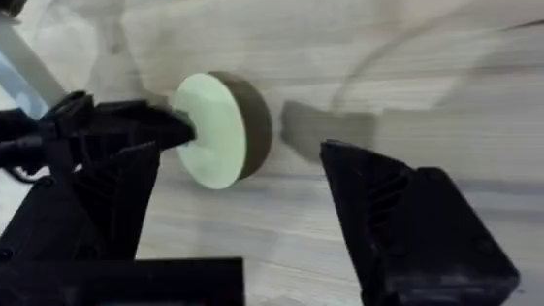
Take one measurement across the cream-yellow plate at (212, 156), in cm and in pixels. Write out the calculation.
True size ≈ 11.1 cm
Opposite edges: (203, 74), (218, 189)
Apparent size = sqrt((218 - 203)^2 + (189 - 74)^2) = 116 px
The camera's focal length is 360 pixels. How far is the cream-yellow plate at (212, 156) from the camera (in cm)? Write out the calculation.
Distance = focal length * true size / apparent size = 360 * 11.1 / 116 = 34.4 cm
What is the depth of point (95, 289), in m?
0.095
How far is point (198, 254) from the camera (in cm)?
40.6
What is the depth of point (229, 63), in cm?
34.8
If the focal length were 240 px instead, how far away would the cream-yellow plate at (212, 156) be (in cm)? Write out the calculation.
Distance = focal length * true size / apparent size = 240 * 11.1 / 116 = 23.0 cm
